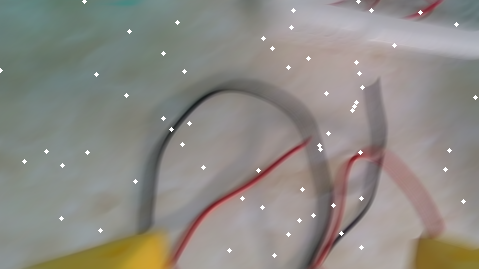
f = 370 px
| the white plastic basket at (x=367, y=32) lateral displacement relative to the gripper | 39mm to the right |
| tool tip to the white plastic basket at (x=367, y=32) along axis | 114mm |
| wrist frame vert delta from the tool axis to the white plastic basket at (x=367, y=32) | 30mm up |
